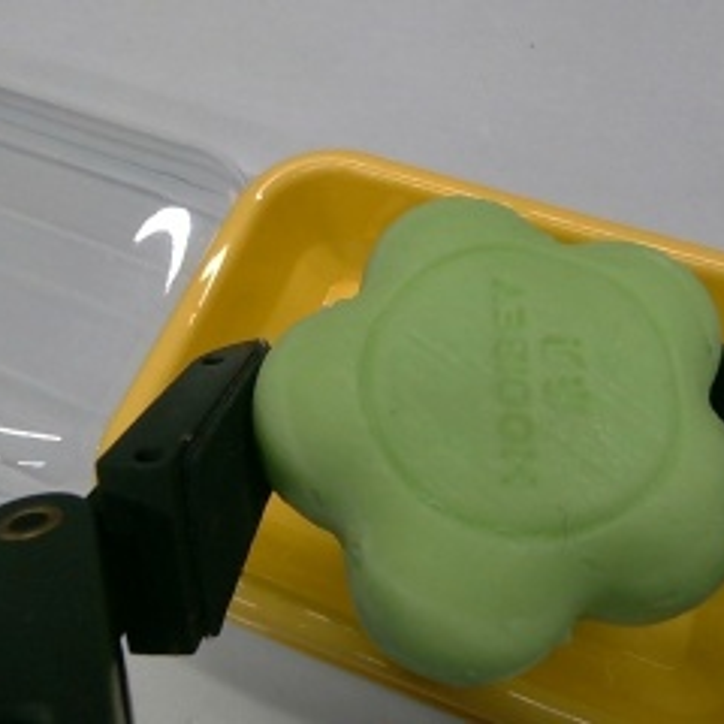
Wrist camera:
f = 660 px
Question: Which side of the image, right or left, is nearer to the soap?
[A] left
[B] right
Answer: B

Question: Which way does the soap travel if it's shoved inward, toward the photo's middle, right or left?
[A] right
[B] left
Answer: B

